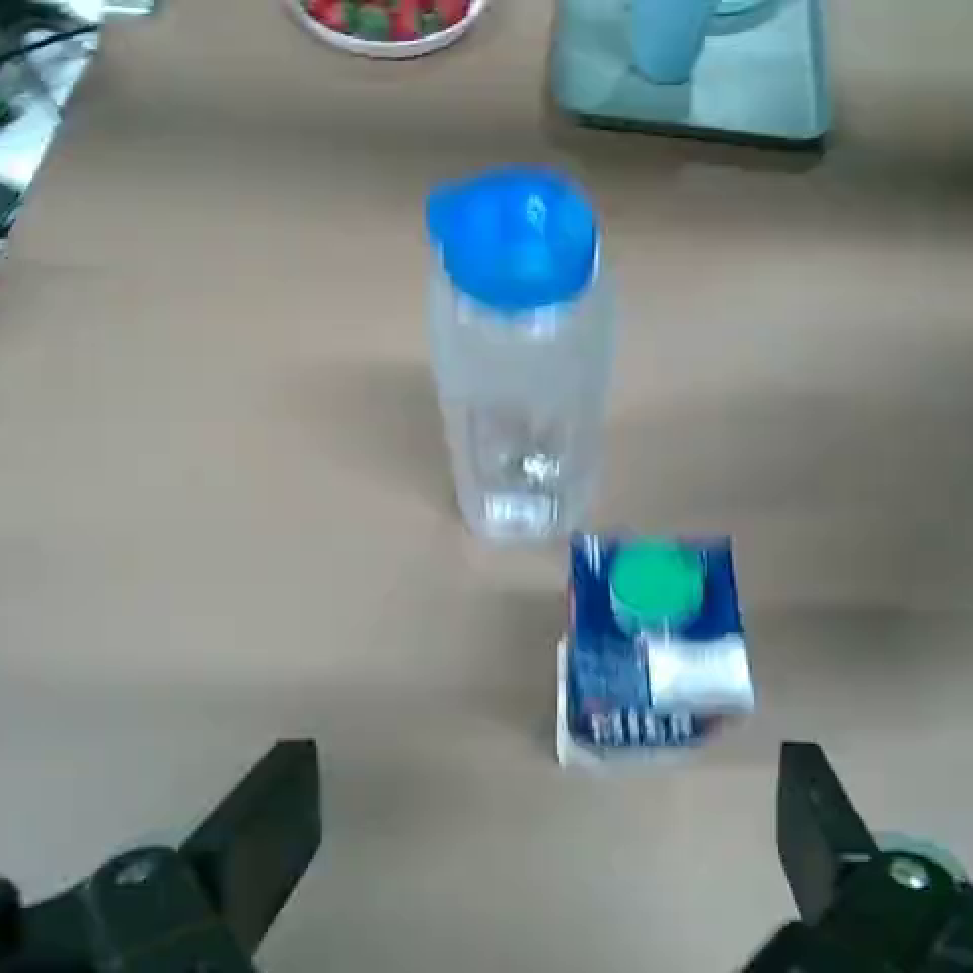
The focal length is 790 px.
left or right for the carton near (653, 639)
right

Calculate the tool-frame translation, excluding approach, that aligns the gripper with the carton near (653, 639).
28 mm right and 23 mm down

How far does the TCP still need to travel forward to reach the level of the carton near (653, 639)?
~147 mm

